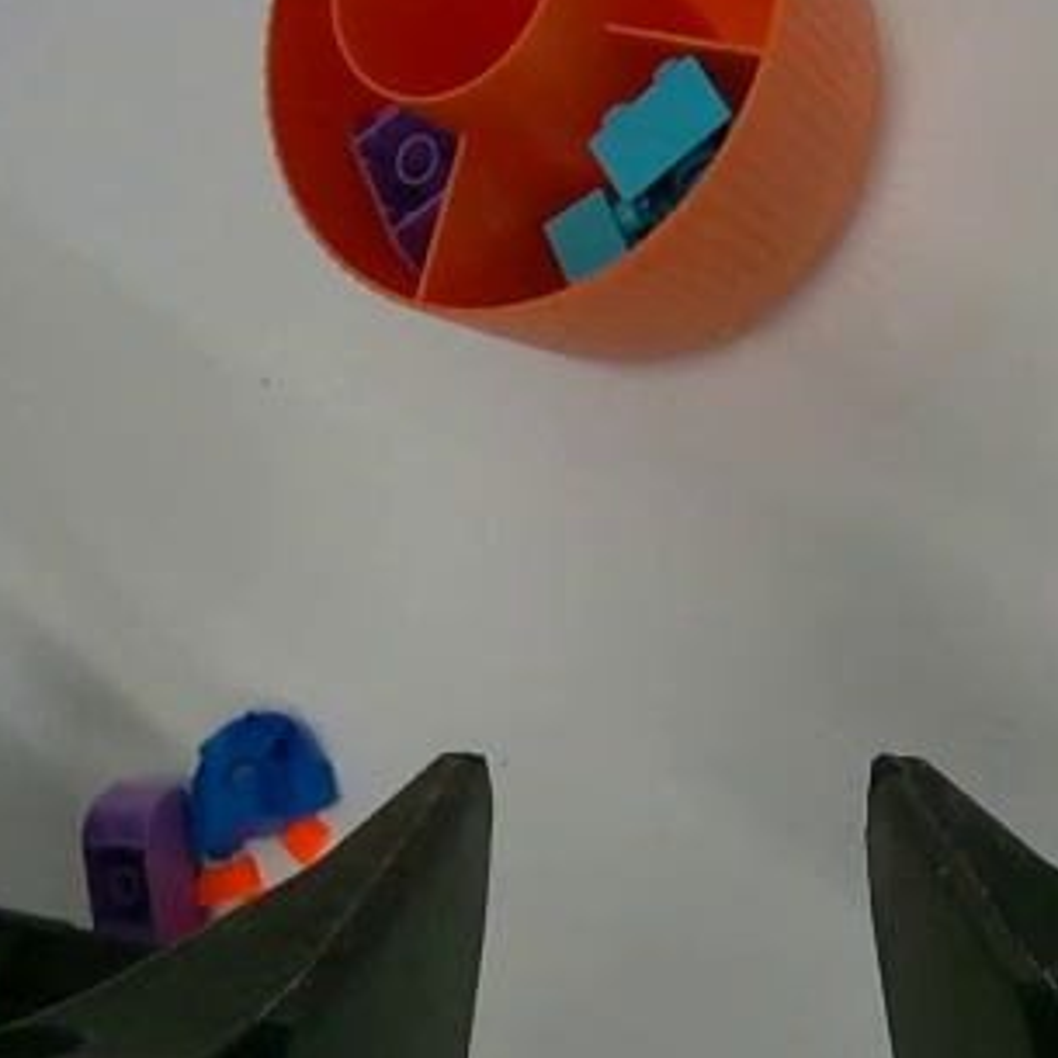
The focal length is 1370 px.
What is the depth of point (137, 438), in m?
0.501
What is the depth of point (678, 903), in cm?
40.2
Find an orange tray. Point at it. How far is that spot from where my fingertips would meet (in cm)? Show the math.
Where the fingertips would meet: pixel (676, 787), depth ≈ 14.9 cm
Orange tray: pixel (799, 126), depth ≈ 31.9 cm
Ahead = object depth - fingertip depth = 31.9 - 14.9 = 17.0 cm
Right of the fingertips ≈ 2.6 cm
Down from the fingertips ≈ -13.0 cm
Straight-line distance = sqrt(ahead^2 + right^2 + down^2) = sqrt(17.0^2 + 2.6^2 + (-13.0)^2) = 21.6 cm
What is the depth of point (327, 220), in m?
0.355
